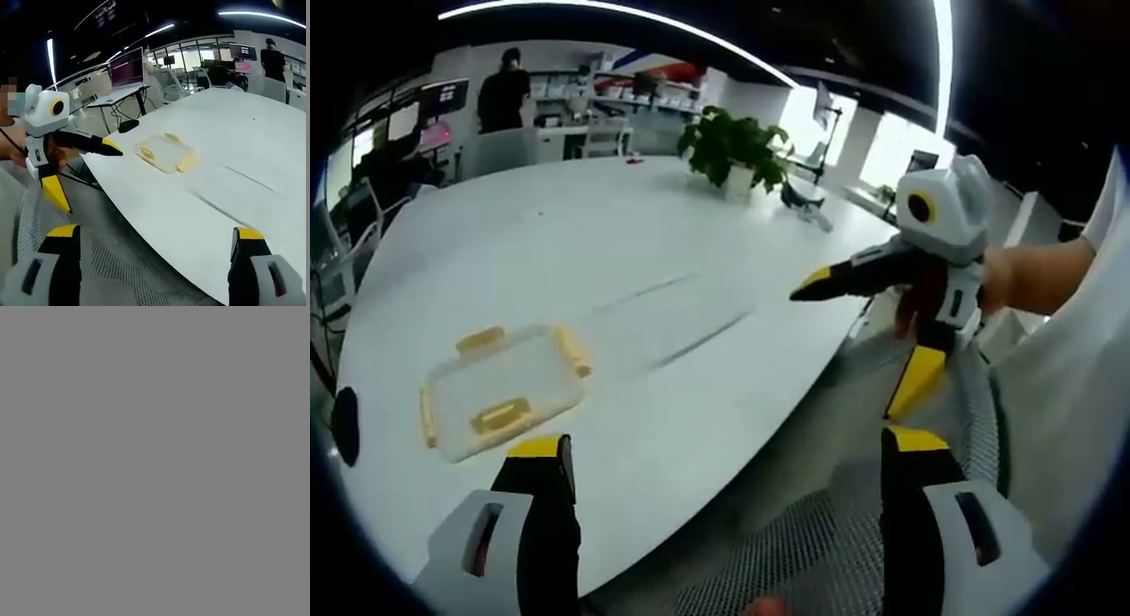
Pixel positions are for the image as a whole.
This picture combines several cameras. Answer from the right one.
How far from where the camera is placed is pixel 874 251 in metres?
0.225

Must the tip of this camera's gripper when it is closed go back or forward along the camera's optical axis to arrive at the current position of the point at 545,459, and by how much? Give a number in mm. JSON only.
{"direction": "back", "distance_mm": 56}

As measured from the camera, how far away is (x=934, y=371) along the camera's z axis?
12.9cm

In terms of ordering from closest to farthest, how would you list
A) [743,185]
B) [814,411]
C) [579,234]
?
[814,411]
[579,234]
[743,185]

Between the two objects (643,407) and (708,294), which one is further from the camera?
(708,294)

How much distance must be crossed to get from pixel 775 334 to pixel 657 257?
0.754ft

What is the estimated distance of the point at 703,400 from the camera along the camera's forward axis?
25.6 centimetres

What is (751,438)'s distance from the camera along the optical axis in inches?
9.28

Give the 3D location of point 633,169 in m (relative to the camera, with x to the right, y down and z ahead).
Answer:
(-0.363, -0.547, 0.914)

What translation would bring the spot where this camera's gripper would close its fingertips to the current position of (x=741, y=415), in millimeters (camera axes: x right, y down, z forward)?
(17, 54, 128)

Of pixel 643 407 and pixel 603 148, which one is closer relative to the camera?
pixel 643 407

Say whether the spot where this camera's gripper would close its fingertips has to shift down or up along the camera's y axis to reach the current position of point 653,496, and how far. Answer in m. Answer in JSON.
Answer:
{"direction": "down", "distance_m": 0.095}

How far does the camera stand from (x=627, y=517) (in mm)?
150

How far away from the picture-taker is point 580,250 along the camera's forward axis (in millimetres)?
399

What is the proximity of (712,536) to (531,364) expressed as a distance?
0.234 m

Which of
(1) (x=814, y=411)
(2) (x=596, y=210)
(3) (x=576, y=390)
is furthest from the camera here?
(2) (x=596, y=210)

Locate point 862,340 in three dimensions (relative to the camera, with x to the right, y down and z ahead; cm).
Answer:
(19.0, 4.3, 34.6)

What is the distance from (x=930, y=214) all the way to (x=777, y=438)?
24.1cm

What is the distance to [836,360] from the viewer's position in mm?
366

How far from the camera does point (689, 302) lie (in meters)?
0.369

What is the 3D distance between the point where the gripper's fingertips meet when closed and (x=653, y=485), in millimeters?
118

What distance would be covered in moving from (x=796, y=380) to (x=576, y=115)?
14.108 feet

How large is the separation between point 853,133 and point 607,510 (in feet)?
20.531

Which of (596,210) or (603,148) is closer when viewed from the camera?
(596,210)

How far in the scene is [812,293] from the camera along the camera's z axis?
0.827ft

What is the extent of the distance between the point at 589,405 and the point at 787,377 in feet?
0.719

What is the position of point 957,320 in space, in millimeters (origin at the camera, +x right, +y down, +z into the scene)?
(157, 7, 135)
